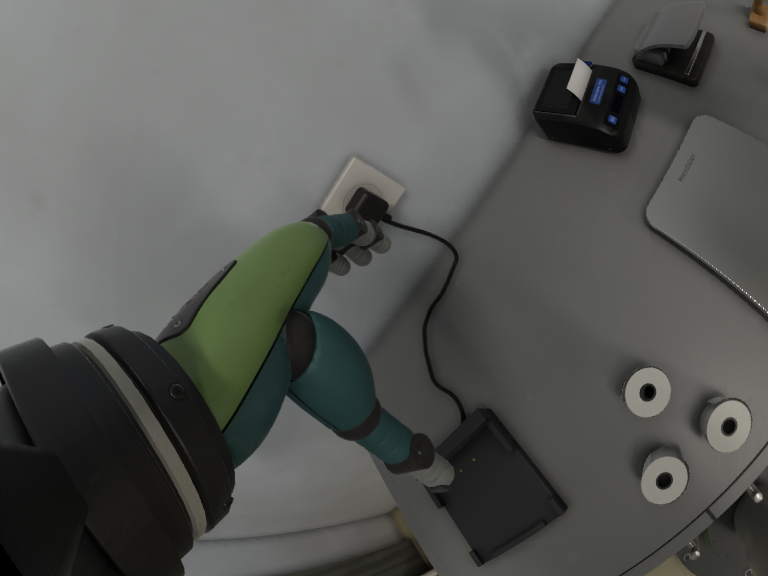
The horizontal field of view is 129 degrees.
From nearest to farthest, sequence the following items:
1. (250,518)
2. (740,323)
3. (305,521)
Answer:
1. (740,323)
2. (250,518)
3. (305,521)

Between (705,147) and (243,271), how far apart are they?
0.443 meters

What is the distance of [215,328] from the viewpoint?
79mm

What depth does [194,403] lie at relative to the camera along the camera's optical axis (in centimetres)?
6.3

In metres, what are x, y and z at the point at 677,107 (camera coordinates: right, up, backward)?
(0.368, 0.226, -0.271)

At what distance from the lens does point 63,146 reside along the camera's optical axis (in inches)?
7.88

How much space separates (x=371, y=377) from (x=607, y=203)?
37.0 centimetres

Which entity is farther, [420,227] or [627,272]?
[420,227]

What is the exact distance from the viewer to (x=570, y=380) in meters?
0.324

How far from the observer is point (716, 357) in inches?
8.31

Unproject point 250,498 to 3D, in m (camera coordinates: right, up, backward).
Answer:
(-0.349, -0.550, -0.727)

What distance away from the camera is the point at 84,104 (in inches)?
7.56

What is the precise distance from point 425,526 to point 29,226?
609 mm

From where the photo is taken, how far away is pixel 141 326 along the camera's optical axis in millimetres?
348

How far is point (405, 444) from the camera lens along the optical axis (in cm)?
13.0

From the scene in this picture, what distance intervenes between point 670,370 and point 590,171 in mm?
255

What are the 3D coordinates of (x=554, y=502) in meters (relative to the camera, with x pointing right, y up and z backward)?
(0.176, -0.221, -0.273)

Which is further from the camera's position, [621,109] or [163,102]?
[621,109]

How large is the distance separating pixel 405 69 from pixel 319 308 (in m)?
0.324

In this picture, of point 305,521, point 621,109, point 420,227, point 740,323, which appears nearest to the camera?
point 740,323

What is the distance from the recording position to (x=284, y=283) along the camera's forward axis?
101mm

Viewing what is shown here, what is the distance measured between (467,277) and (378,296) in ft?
0.435

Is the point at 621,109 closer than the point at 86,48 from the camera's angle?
No
